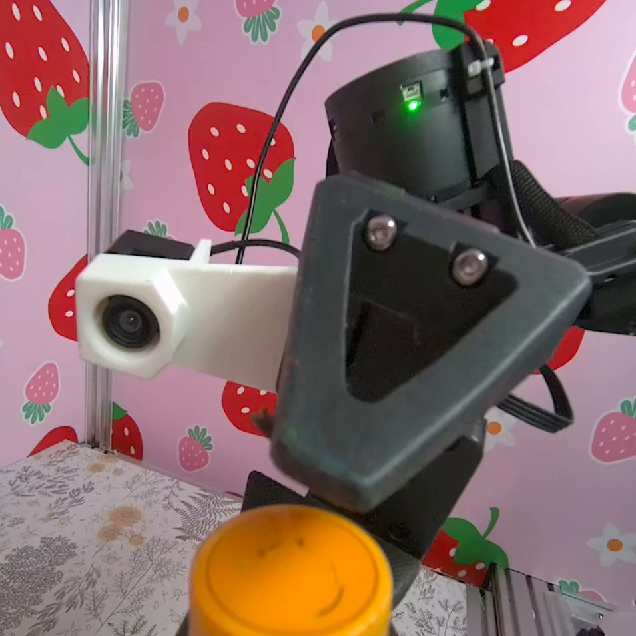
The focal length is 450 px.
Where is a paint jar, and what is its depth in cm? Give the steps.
Pixel: (291, 575)
Opposite edges: (188, 630), (387, 630)
Span in the image = 387 − 188 = 199 px
Real span ≈ 2.9 cm
Distance from the camera = focal length × real span ÷ span in the image = 450 × 2.9 ÷ 199 = 6.6 cm
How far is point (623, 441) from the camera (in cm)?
55.5
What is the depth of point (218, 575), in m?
0.07
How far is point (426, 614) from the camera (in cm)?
54.1
